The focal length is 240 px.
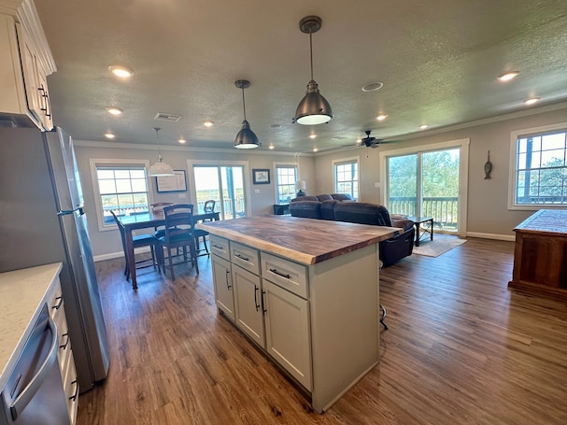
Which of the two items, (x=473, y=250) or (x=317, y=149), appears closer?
(x=473, y=250)

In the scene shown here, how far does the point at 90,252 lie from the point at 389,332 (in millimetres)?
2608

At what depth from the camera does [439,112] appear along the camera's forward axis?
4054mm

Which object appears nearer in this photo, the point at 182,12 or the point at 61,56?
the point at 182,12

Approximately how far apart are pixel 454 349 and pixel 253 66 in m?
2.90

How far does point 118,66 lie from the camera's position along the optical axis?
2.04 m

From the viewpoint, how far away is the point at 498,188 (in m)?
4.75

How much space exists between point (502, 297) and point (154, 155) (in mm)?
6401

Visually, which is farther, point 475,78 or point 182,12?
point 475,78

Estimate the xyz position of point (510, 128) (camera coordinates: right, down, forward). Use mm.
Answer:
(4233, -1569, 4520)

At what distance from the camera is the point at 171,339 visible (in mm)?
2249

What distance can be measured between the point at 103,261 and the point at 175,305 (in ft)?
10.4

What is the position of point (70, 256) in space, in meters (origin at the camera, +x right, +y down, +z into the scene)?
(-1.38, 0.28, 1.57)

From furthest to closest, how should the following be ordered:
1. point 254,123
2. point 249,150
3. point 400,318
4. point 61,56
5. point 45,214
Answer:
point 249,150 → point 254,123 → point 400,318 → point 61,56 → point 45,214

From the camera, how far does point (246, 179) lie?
694 cm

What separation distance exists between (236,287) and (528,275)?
3245mm

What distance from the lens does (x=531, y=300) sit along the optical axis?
2.57 metres

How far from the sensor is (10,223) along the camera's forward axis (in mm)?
1422

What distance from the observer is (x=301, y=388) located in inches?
64.2

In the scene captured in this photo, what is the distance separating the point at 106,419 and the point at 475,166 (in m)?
6.52

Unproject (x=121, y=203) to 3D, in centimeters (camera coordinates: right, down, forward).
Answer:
(-344, -20, 519)

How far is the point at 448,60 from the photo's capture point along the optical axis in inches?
89.0

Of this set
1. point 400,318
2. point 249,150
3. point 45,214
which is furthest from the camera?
point 249,150
